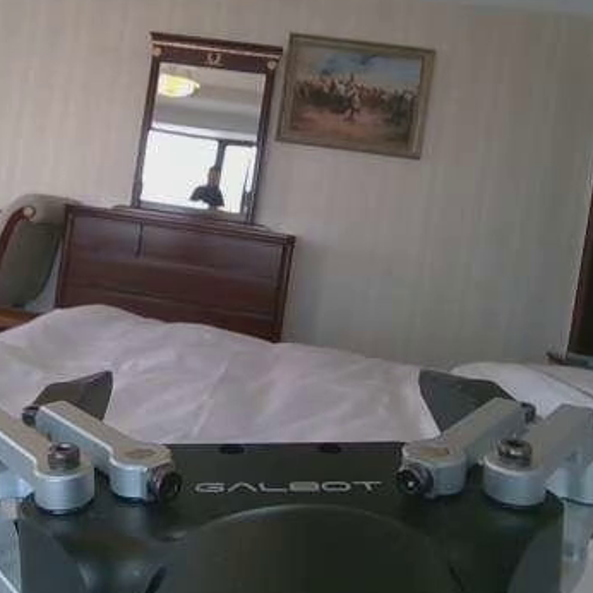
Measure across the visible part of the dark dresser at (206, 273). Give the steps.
Actual size ≈ 112.7 cm
Endpoints: (62, 250), (287, 286)
Size in the image = √((287 - 62)² + (286 - 250)²) = 228 px
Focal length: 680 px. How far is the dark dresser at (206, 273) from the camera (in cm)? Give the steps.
Distance = focal length × actual size / size in the image = 680 × 112.7 / 228 = 336.1 cm
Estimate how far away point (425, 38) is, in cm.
365.6
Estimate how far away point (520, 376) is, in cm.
155.5
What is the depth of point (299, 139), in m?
3.708
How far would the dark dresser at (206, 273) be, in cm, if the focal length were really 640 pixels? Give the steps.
Distance = focal length × actual size / size in the image = 640 × 112.7 / 228 = 316.4 cm
